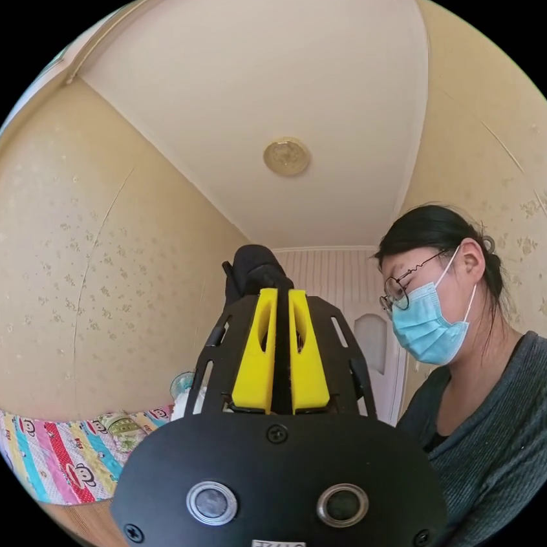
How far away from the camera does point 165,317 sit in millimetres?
1505

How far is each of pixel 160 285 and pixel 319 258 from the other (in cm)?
234.1

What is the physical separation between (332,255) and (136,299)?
2.701 metres

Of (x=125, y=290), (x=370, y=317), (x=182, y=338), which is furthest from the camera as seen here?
(x=370, y=317)

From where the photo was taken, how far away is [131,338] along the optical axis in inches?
46.32

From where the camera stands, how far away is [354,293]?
2564 millimetres

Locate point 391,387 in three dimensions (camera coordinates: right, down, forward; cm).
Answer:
(163.1, 155.8, 186.4)

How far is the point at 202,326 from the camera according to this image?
75.34 inches

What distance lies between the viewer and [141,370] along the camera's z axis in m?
1.200

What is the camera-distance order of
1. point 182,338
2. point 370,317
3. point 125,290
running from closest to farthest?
point 125,290 → point 182,338 → point 370,317

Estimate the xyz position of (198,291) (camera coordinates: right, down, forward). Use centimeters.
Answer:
(-81.7, 18.2, 189.6)

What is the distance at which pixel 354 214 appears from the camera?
198.3cm

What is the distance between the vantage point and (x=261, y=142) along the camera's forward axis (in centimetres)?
132.5

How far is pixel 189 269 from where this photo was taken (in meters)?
1.795

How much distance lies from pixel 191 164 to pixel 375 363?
10.984 feet

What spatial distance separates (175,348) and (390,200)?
105.91 inches

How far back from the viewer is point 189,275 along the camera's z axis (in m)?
1.797

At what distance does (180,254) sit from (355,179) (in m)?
1.843

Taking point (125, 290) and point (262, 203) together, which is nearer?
point (125, 290)

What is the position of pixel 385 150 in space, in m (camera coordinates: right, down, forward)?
(0.877, -1.032, 1.119)

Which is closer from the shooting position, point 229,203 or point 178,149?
point 178,149

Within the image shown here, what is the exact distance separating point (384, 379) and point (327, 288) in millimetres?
1625

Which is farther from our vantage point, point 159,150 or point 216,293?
point 216,293
